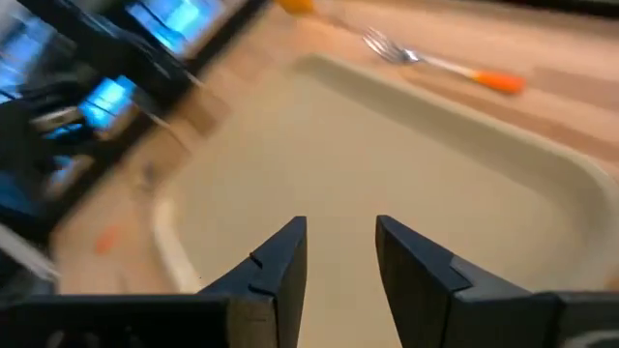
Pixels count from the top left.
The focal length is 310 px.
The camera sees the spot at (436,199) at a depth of thirty centimetres.
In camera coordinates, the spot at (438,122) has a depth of thirty-four centimetres.
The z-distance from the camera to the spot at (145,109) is sixty-one centimetres.
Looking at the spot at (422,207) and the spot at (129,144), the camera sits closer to the spot at (422,207).
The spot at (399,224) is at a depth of ten centimetres.
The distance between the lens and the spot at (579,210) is twenty-four centimetres.
